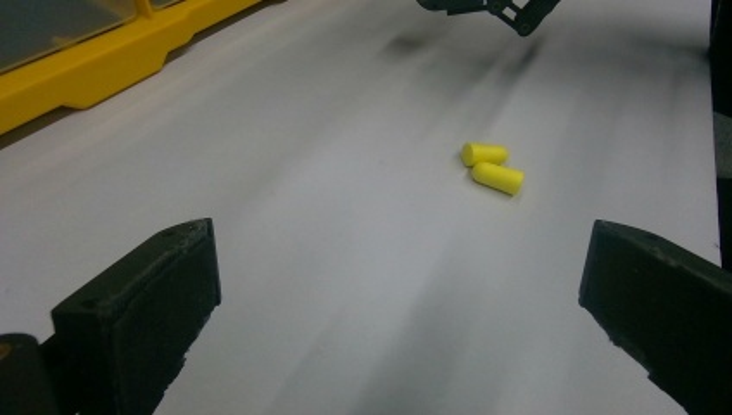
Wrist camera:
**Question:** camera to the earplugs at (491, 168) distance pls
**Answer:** approx. 7.5 in

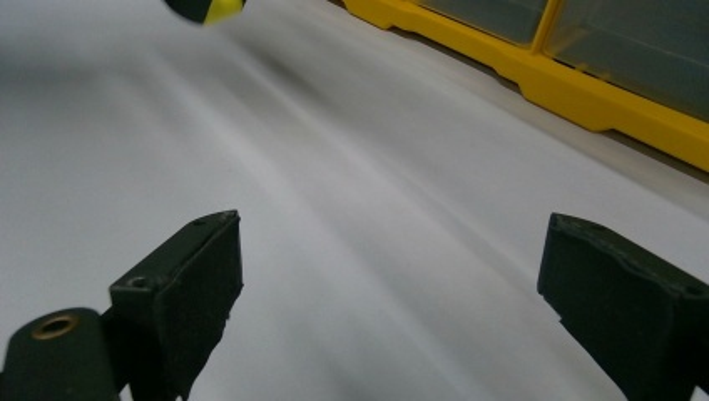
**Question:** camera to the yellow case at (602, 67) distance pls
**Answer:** approx. 8.5 in

